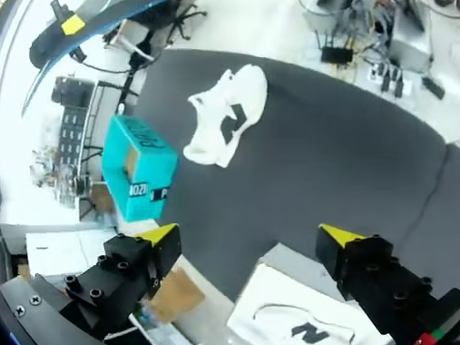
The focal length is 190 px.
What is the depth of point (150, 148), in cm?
56.3
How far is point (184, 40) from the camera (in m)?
1.940
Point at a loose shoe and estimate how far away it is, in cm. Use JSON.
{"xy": [227, 114], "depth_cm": 43.9}
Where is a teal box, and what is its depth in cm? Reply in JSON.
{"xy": [141, 168], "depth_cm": 51.8}
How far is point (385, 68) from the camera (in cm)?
79.2
